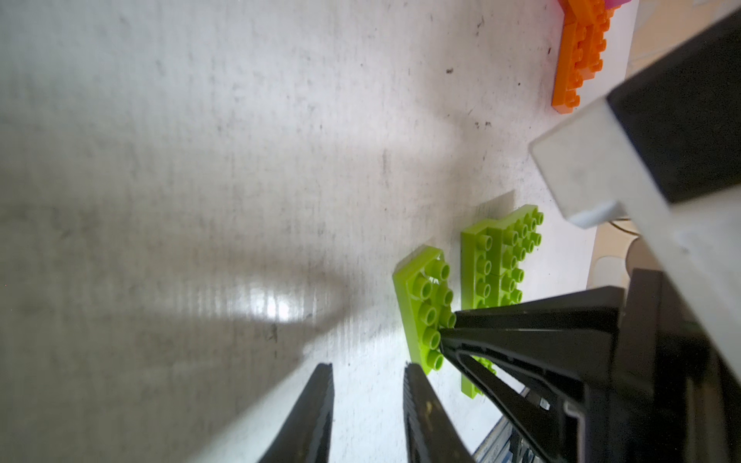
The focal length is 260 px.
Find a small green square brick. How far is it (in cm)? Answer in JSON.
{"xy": [420, 280], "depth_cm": 12.8}
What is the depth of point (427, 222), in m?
0.140
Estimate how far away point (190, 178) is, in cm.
6.9
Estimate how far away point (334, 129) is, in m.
0.095
